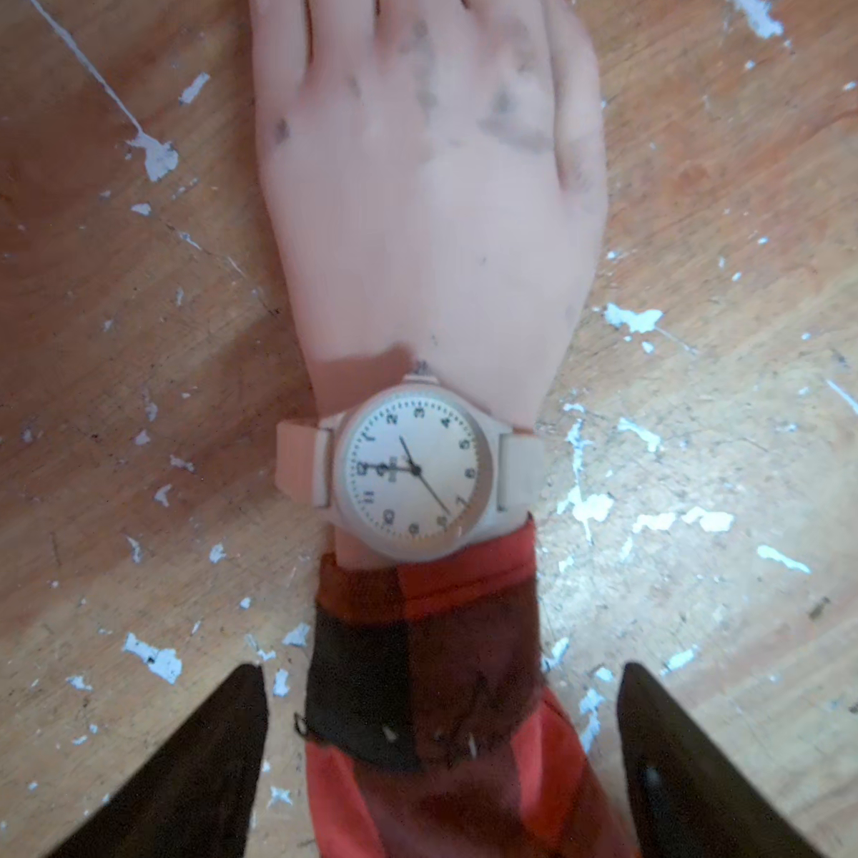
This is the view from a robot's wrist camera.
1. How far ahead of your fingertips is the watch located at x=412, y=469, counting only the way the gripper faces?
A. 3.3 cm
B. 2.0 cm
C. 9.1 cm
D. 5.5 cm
B.
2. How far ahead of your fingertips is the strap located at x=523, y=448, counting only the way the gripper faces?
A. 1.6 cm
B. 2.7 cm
B.
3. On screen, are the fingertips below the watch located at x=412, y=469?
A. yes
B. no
A.
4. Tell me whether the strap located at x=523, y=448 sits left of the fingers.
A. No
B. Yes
A.
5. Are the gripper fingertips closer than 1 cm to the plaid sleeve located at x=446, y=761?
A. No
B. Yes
A.
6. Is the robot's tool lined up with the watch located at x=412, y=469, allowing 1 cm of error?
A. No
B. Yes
A.
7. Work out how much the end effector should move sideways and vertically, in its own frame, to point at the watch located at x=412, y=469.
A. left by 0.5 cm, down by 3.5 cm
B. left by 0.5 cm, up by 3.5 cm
B.
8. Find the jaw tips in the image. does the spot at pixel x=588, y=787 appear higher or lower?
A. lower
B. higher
A.
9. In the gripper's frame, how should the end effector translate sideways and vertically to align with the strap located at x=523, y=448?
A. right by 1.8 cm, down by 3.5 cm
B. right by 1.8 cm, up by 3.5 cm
B.
